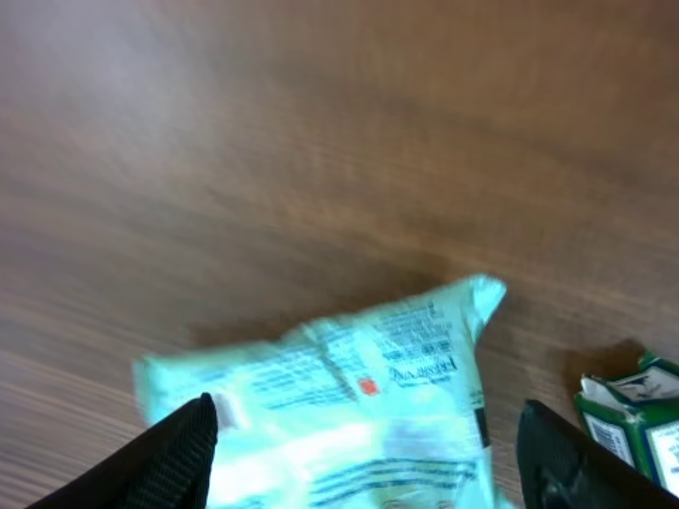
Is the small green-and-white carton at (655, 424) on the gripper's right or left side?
Right
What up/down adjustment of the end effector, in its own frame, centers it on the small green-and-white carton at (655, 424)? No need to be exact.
Down by 27 mm
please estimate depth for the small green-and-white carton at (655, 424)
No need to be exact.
Approx. 130 mm
